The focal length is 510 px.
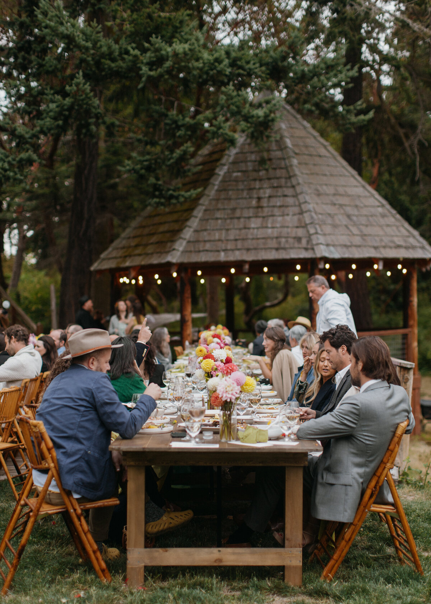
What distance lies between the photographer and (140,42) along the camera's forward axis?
1000cm

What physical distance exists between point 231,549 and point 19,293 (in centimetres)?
1656

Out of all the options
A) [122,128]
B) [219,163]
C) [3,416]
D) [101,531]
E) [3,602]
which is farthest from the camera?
[122,128]

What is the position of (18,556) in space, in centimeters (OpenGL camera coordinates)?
(-132, -170, -339)

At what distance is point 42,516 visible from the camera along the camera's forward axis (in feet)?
11.4

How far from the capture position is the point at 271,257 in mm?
9555

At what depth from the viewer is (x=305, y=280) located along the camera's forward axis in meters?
26.4

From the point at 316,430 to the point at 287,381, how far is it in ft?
7.68

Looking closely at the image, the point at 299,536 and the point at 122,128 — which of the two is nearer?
the point at 299,536

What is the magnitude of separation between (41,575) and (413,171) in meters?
16.4

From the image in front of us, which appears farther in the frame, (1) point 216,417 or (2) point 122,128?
(2) point 122,128

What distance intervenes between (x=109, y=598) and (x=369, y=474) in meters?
1.90

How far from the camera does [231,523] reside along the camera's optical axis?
4715 mm

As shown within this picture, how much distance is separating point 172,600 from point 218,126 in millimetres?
8476

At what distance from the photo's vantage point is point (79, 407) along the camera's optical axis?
3498 mm

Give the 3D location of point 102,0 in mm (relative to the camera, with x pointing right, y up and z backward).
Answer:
(-2236, 5943, -10016)

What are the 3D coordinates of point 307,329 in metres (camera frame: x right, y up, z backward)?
(1.41, -0.42, -7.80)

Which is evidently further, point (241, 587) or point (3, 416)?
point (3, 416)

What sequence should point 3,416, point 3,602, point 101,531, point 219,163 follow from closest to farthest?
point 3,602 < point 101,531 < point 3,416 < point 219,163

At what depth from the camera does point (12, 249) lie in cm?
2762

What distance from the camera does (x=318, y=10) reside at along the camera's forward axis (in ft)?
38.6

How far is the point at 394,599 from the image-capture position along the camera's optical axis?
3.31 m

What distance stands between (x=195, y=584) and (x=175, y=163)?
875 cm
